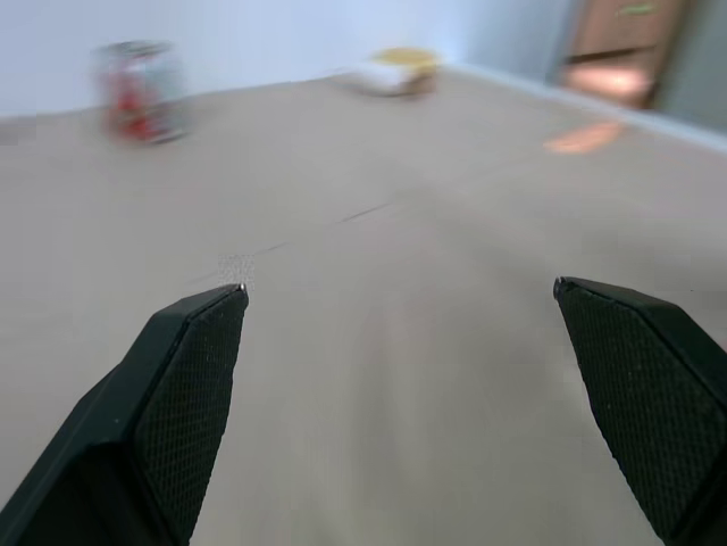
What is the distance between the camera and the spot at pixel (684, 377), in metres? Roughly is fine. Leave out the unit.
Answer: 0.06
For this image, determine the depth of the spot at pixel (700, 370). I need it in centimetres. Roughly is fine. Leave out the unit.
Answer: 6
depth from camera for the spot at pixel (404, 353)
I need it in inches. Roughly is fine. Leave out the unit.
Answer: 10
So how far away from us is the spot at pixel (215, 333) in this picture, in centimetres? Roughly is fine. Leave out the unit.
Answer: 8
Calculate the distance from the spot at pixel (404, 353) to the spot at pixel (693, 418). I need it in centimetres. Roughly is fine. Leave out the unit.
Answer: 20
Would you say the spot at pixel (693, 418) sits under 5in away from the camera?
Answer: yes
